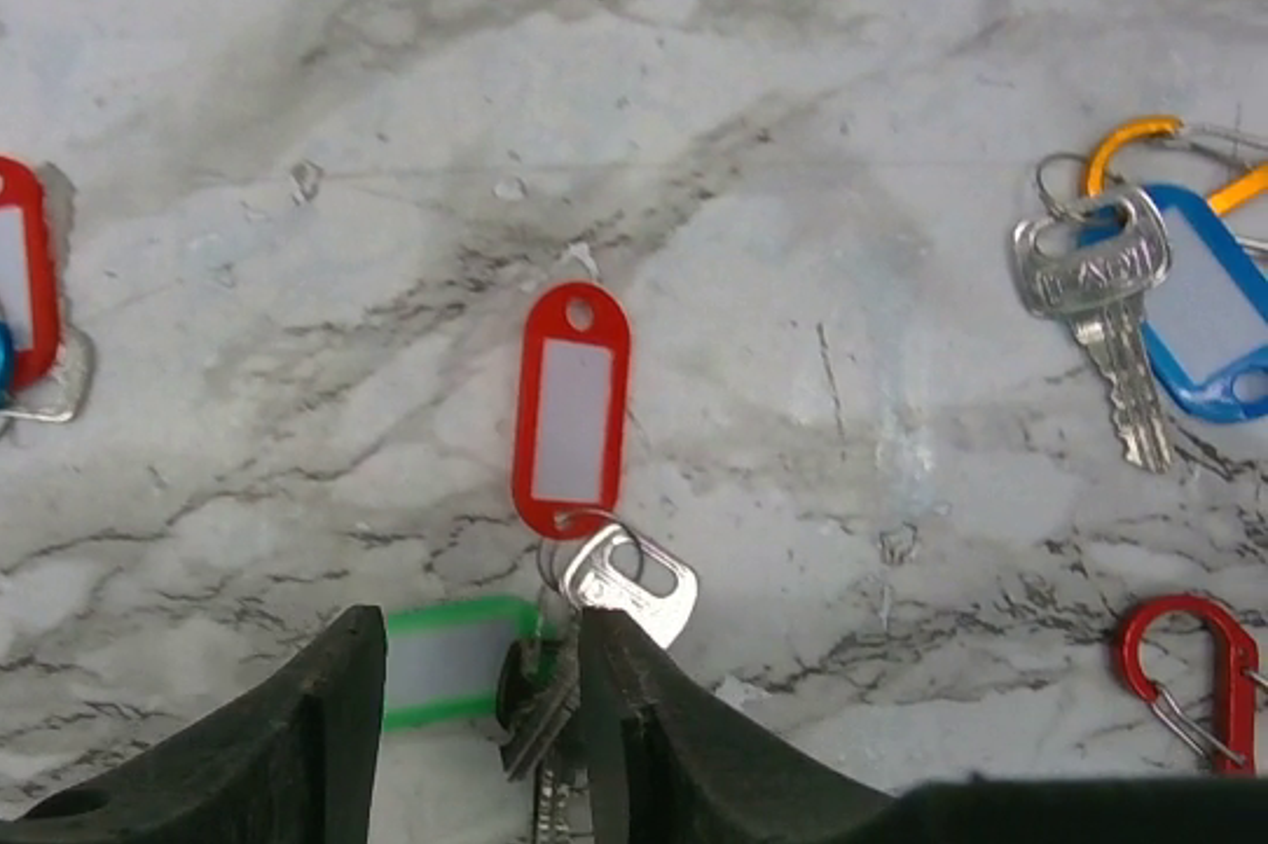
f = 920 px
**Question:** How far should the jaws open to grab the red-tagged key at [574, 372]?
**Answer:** 0.021 metres

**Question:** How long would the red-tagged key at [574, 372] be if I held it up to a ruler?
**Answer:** 0.048 metres

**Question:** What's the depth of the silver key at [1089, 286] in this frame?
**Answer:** 0.169 metres

